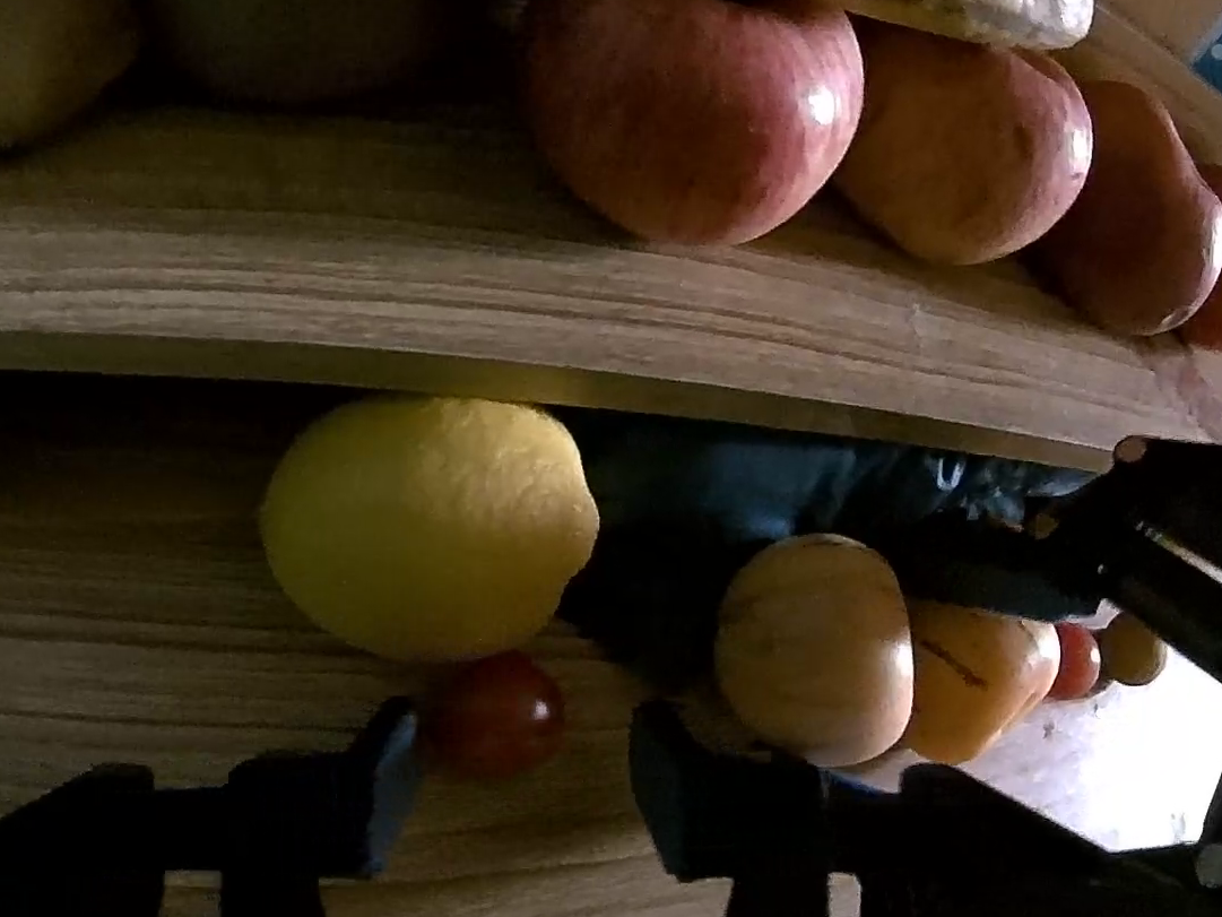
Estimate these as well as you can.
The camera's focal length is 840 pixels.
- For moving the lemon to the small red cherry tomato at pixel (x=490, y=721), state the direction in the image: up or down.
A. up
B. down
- B.
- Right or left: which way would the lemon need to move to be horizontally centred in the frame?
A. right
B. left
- A.
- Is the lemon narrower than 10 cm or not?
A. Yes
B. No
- A.
